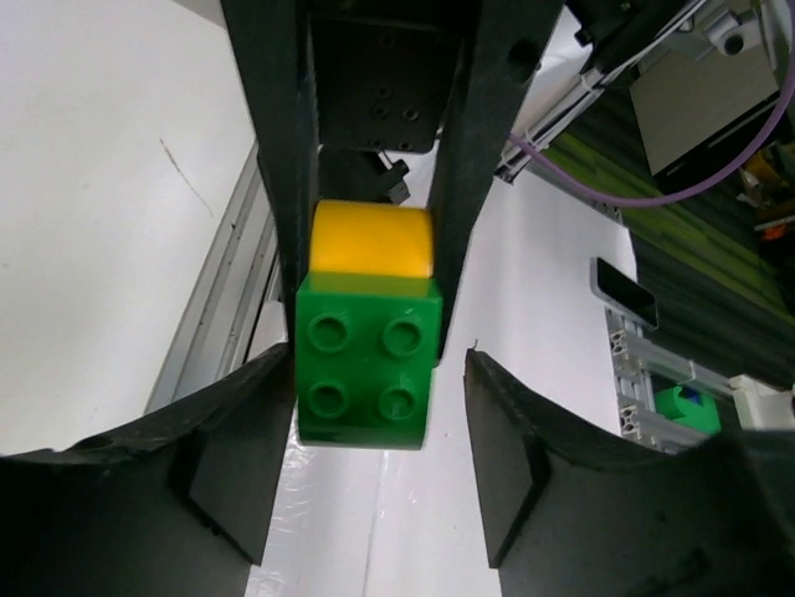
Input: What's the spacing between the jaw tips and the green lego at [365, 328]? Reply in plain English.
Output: The separation between the fingertips and the green lego at [365, 328] measures 4 centimetres.
